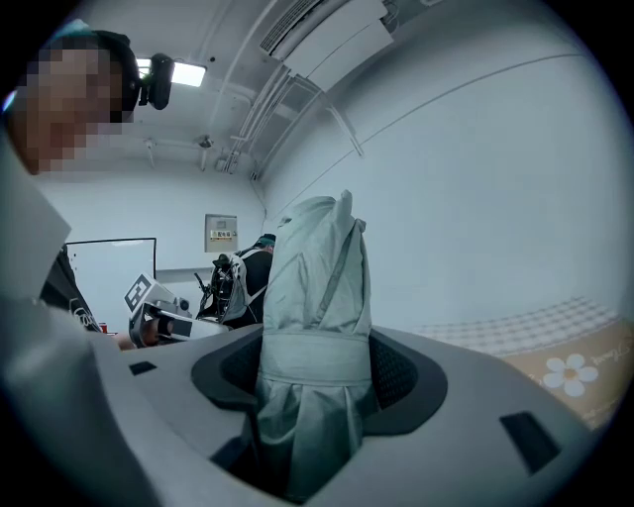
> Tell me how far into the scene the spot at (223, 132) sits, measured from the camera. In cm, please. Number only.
147
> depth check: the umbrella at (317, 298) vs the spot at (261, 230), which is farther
spot at (261, 230)
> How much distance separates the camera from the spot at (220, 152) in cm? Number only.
172
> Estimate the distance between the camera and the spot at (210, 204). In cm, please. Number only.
183
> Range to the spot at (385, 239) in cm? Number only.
97
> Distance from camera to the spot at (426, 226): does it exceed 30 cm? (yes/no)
yes
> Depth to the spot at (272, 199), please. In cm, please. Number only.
214
